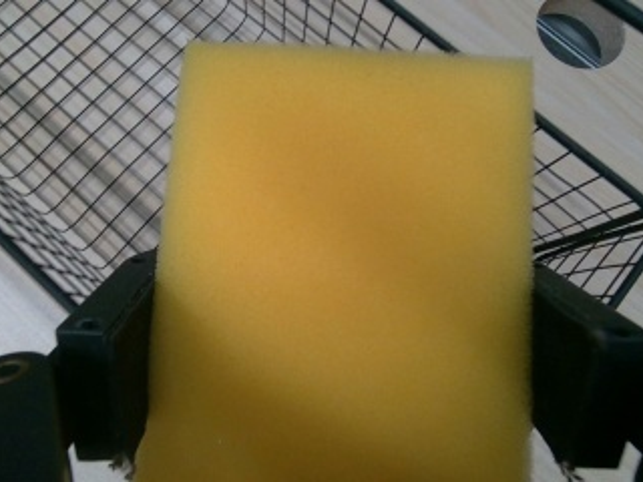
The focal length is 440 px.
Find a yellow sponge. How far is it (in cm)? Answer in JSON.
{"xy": [340, 374], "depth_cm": 7.4}
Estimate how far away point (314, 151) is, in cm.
7.6
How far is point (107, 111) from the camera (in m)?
0.22
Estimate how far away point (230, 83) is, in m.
0.08
